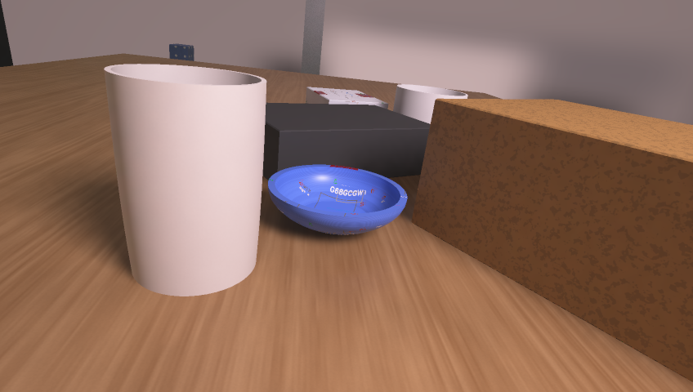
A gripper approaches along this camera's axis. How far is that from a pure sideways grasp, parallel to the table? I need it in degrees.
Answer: 22°.
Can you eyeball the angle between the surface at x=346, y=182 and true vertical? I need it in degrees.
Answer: 37°.
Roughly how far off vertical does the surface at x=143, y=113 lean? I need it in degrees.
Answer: 0°.
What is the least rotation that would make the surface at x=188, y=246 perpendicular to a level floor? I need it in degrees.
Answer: 2°.
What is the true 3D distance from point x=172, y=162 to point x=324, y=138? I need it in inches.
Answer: 7 inches.
